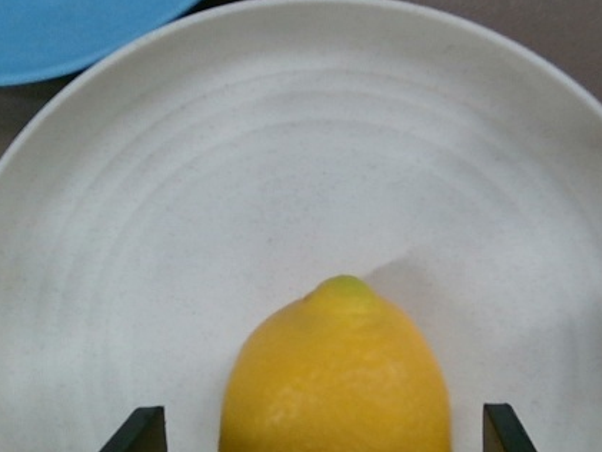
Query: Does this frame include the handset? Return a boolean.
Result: false
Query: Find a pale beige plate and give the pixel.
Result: <544, 226>
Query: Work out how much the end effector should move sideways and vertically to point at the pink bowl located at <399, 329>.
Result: not in frame
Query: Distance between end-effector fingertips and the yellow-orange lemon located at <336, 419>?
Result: 40 mm
